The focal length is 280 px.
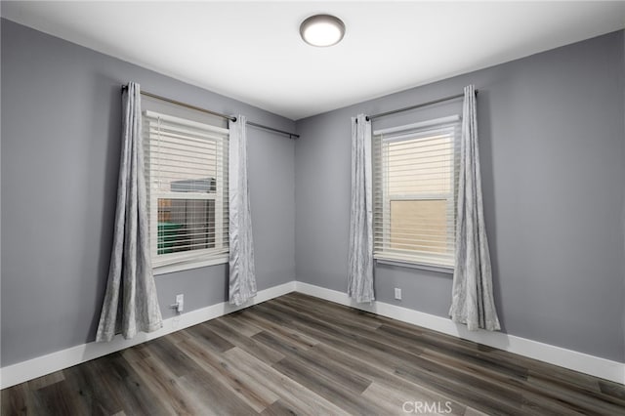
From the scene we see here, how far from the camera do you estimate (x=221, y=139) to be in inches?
131

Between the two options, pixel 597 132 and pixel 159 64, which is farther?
pixel 159 64

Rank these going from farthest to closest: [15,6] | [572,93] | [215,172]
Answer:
[215,172] > [572,93] > [15,6]

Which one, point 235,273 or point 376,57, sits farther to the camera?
point 235,273

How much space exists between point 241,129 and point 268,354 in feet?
8.09

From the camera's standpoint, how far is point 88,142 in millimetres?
2344

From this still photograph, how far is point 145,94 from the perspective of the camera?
2.62 metres

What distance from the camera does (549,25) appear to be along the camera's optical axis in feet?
6.73

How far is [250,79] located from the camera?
2.97 m

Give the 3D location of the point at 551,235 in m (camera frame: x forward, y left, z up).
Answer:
(2.33, -1.98, -0.23)

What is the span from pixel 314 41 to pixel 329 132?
1.69 meters

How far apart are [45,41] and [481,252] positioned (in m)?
3.93

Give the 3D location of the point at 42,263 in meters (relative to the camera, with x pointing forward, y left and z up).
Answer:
(2.12, 2.03, -0.41)

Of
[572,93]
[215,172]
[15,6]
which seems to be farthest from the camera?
[215,172]

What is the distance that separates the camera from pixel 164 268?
2812 mm

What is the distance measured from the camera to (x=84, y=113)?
232 cm

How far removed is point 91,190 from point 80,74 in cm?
95

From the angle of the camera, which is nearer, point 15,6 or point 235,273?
point 15,6

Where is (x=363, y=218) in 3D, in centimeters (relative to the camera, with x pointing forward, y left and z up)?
(335, -61, -12)

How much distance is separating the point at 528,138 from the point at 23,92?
3998mm

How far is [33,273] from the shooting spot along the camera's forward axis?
2.08 meters

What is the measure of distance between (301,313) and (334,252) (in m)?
0.90

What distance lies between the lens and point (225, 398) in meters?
1.88
